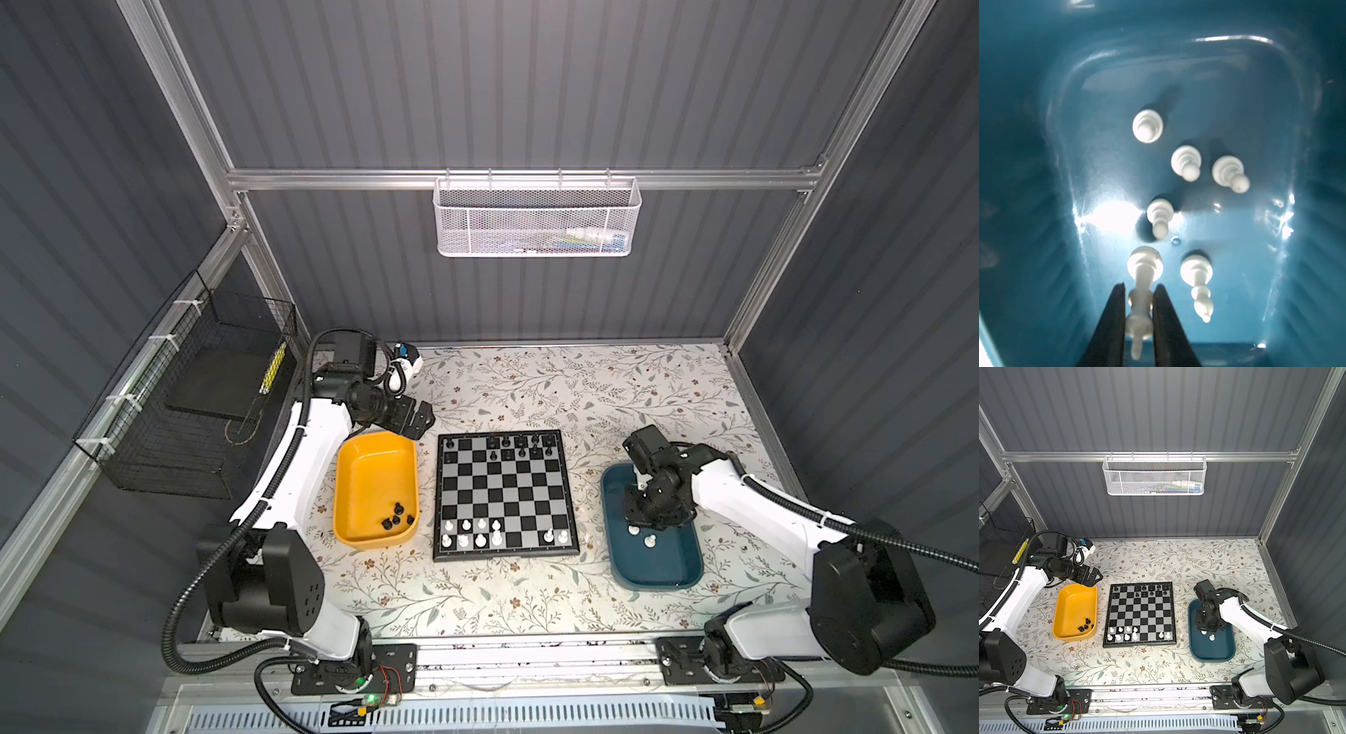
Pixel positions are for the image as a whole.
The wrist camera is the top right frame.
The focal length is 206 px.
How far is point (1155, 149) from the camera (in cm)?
11.5
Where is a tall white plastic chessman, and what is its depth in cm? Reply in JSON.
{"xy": [1144, 264], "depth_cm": 11.0}
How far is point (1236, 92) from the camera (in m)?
0.101
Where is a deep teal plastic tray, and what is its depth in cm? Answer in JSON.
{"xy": [984, 159], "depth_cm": 8.0}
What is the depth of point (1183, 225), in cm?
12.9
